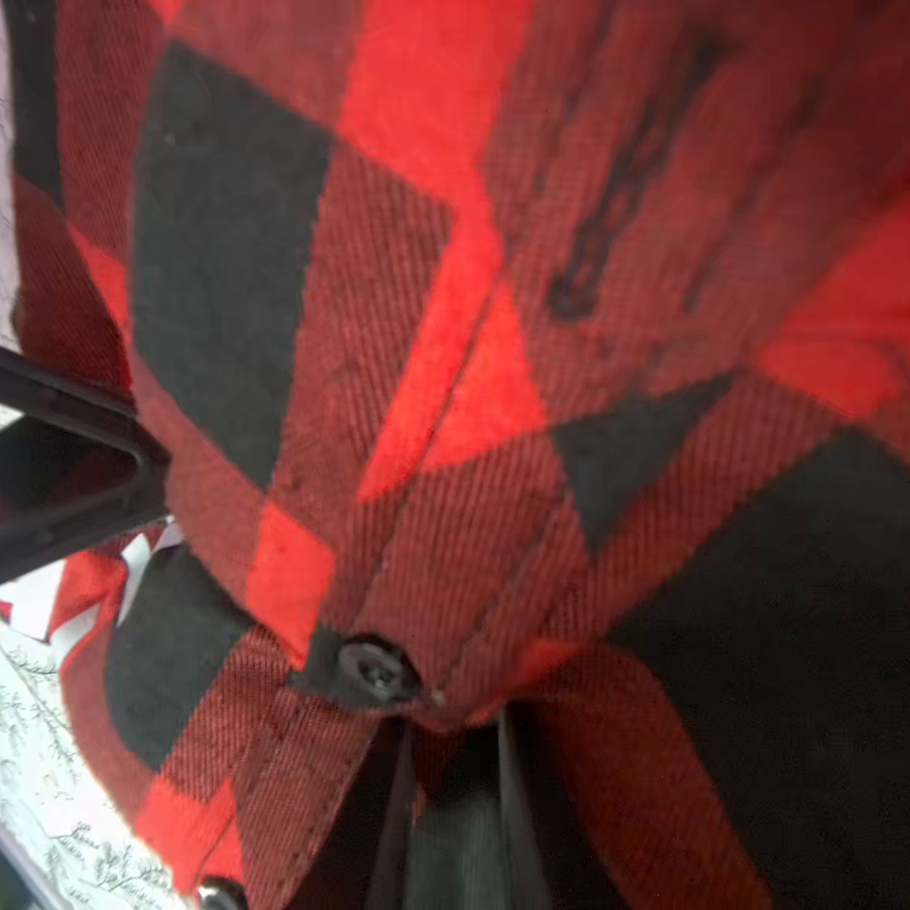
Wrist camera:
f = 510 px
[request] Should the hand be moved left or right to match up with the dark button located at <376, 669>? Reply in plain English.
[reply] The lateral correction needed for the dark button located at <376, 669> is to the left.
